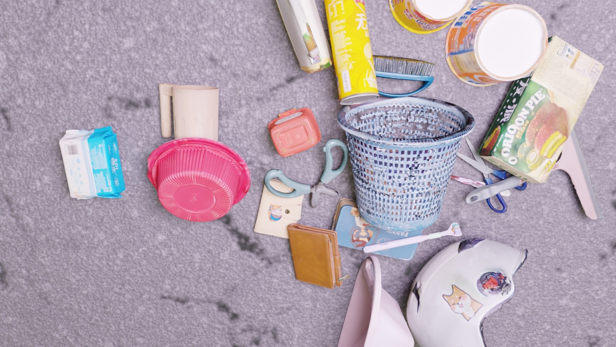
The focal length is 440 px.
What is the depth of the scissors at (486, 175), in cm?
87.2
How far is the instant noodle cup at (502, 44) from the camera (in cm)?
76.9
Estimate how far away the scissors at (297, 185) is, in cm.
83.6
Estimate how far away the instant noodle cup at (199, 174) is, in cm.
81.6
